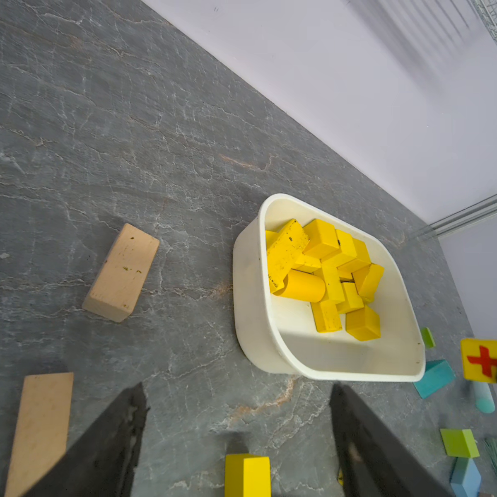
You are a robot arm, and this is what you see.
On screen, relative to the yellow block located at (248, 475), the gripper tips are higher.
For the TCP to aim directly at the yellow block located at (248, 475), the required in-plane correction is 12 mm right and 135 mm down.
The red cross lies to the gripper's right.
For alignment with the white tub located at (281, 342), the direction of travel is right.
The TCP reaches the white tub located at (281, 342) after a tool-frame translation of 37 mm right, 65 mm down and 91 mm forward.
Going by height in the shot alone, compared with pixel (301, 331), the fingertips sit lower.
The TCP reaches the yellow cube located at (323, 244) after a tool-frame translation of 100 mm right, 49 mm down and 210 mm forward.
